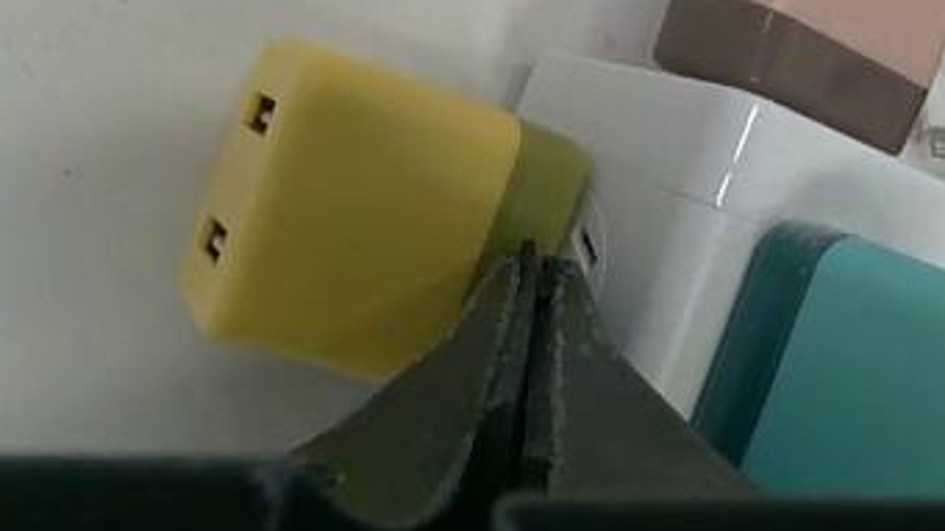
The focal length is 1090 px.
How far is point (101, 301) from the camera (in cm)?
15.8
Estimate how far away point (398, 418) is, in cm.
8.9
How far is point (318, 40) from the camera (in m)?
0.178
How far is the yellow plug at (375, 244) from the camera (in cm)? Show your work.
Physical size ≈ 3.9 cm
Edge pixels: (332, 366), (432, 86)
Size in pixels = √((432 - 332)² + (366 - 86)²) = 297 px
Depth = focal length · physical size / size in pixels = 1090 · 3.9 / 297 = 14.3 cm
